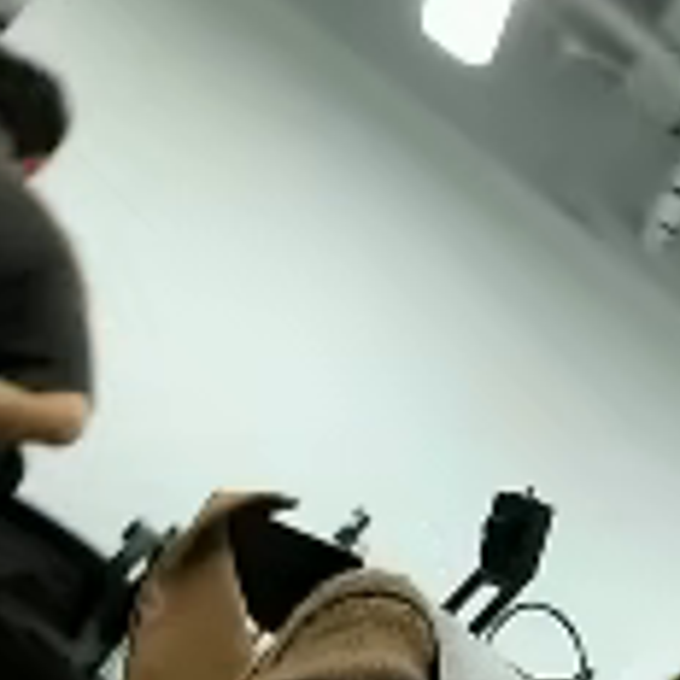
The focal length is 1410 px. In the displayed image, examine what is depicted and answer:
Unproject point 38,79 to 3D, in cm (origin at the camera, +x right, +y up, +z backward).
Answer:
(-48.1, 41.5, -231.3)

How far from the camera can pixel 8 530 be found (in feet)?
6.637

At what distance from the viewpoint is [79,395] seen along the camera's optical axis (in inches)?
78.87

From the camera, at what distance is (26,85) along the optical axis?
2289mm

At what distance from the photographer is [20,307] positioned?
1968 mm

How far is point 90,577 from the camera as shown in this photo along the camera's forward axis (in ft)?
6.644

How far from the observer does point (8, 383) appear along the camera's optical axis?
1.950 m

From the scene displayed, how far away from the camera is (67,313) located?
6.654 ft

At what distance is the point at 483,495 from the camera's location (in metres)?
4.886

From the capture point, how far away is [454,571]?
476.3cm
